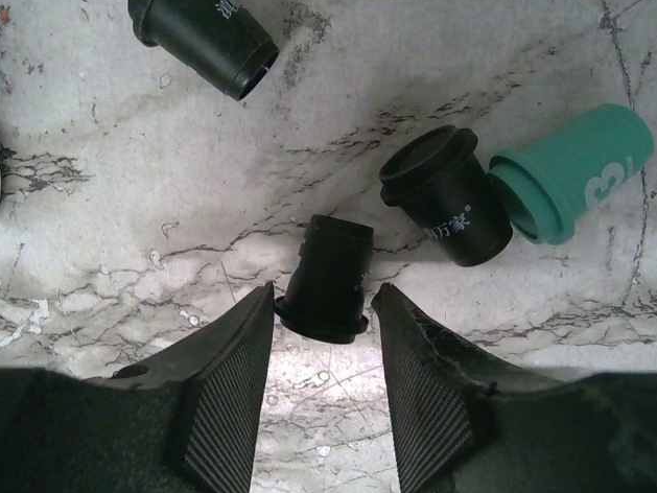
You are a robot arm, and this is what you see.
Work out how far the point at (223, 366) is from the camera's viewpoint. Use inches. about 3.1 inches
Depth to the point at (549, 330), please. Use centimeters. about 16.6 centimeters
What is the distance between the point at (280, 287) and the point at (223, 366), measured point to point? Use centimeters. about 10.0 centimeters
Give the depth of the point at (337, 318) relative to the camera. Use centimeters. about 12.9 centimeters
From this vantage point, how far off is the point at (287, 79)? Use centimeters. about 15.6 centimeters
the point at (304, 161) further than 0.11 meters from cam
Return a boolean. true
